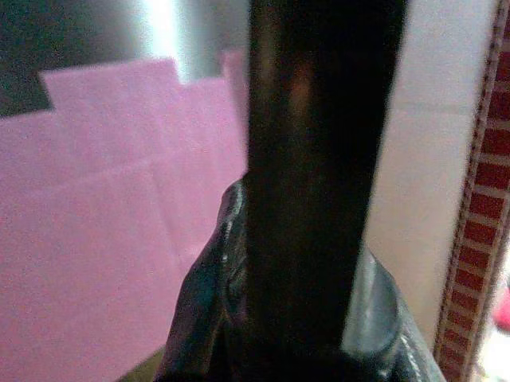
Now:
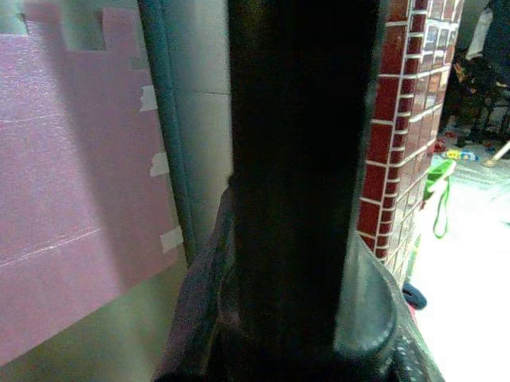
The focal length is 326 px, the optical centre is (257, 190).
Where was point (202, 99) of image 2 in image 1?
hidden
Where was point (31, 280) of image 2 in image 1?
hidden
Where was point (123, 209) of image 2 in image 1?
hidden
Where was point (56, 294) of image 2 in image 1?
hidden
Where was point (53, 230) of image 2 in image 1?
hidden
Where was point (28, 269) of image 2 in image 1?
hidden
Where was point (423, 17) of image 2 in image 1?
out of view
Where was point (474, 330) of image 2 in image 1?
out of view
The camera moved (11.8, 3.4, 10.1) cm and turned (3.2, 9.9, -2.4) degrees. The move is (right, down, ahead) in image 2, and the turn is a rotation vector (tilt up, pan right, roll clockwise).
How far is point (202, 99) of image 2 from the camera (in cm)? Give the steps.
Match in image 1: hidden, so can't triangulate
Depth ~ 54.8 cm
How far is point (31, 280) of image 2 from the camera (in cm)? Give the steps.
Match in image 1: hidden, so can't triangulate
Depth ~ 42.0 cm
